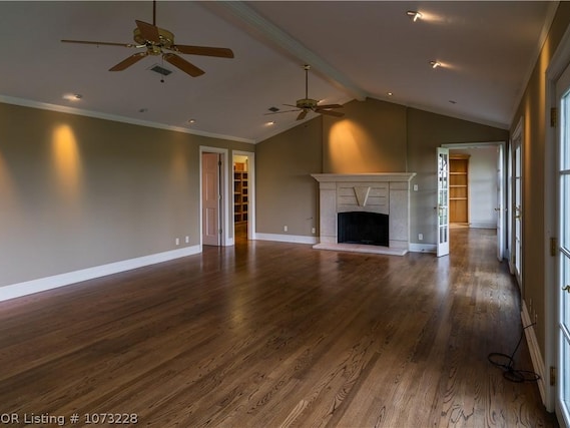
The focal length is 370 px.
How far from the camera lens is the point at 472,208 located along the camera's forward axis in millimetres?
12886

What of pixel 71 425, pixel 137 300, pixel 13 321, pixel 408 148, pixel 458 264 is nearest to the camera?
pixel 71 425

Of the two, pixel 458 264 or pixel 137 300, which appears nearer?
pixel 137 300

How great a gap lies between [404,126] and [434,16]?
5.09 metres

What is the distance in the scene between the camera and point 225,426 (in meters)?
2.21

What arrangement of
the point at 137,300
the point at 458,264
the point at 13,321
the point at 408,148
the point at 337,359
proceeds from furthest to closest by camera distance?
the point at 408,148
the point at 458,264
the point at 137,300
the point at 13,321
the point at 337,359

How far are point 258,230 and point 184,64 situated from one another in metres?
6.97

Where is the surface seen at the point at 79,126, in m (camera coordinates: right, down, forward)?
(-3.12, -1.32, 5.63)

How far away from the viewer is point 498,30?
293cm

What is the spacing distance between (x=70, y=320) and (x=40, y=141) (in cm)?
262

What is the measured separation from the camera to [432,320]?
3.95 m

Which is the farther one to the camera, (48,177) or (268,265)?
(268,265)

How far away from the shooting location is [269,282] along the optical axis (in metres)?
5.61

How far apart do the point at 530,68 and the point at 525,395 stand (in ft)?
8.81

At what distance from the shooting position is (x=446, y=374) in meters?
2.81

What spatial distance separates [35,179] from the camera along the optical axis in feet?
16.6

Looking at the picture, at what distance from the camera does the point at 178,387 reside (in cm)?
264

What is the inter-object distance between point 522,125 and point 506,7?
191 cm

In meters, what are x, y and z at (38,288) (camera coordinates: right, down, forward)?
(-3.42, 1.03, 5.13)

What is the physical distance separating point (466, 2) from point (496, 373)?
8.93 ft

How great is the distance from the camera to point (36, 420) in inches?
89.4

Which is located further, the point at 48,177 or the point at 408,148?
the point at 408,148

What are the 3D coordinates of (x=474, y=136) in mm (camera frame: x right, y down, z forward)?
(3740, -1524, 7427)
